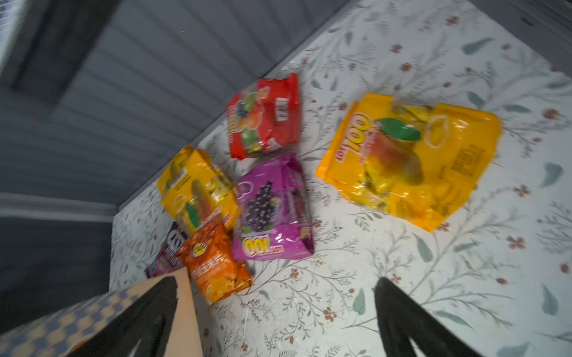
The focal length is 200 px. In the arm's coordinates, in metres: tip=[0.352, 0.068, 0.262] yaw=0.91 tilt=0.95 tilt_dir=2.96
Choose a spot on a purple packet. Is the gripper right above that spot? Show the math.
Purple packet: at (273, 231)
Spot straight below the gripper: (366, 261)
Gap right in the image ≈ -0.114 m
Gap up in the image ≈ 0.041 m
Image right, in the arm's axes = (cos(yaw), sin(yaw)) = (cos(0.91), sin(0.91)) = (0.614, 0.790)
Image up, in the arm's axes = (-sin(yaw), cos(yaw)) = (-0.790, 0.614)
Move = gap right * image right + gap up * image up = -0.114 * (0.614, 0.790) + 0.041 * (-0.790, 0.614) = (-0.102, -0.065) m
New position = tip + move = (0.352, 0.068) + (-0.102, -0.065) = (0.250, 0.003) m
Length of the move = sqrt((-0.102)^2 + (-0.065)^2) = 0.121 m
Lined up (within 0.02 m)? 0.121 >= 0.02, so no
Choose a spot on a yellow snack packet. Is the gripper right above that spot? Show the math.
Yellow snack packet: at (406, 159)
Spot straight below the gripper: (366, 261)
Gap right in the image ≈ 0.073 m
Gap up in the image ≈ 0.108 m
Image right, in the arm's axes = (cos(yaw), sin(yaw)) = (cos(0.91), sin(0.91)) = (0.614, 0.790)
Image up, in the arm's axes = (-sin(yaw), cos(yaw)) = (-0.790, 0.614)
Move = gap right * image right + gap up * image up = 0.073 * (0.614, 0.790) + 0.108 * (-0.790, 0.614) = (-0.040, 0.124) m
New position = tip + move = (0.352, 0.068) + (-0.040, 0.124) = (0.312, 0.192) m
Length of the move = sqrt((-0.040)^2 + 0.124^2) = 0.130 m
Lined up (within 0.02 m)? 0.130 >= 0.02, so no
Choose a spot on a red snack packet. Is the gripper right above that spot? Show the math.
Red snack packet: at (263, 110)
Spot straight below the gripper: (366, 261)
Gap right in the image ≈ -0.131 m
Gap up in the image ≈ 0.249 m
Image right, in the arm's axes = (cos(yaw), sin(yaw)) = (cos(0.91), sin(0.91)) = (0.614, 0.790)
Image up, in the arm's axes = (-sin(yaw), cos(yaw)) = (-0.790, 0.614)
Move = gap right * image right + gap up * image up = -0.131 * (0.614, 0.790) + 0.249 * (-0.790, 0.614) = (-0.277, 0.049) m
New position = tip + move = (0.352, 0.068) + (-0.277, 0.049) = (0.075, 0.117) m
Length of the move = sqrt((-0.277)^2 + 0.049^2) = 0.281 m
Lined up (within 0.02 m)? 0.281 >= 0.02, so no
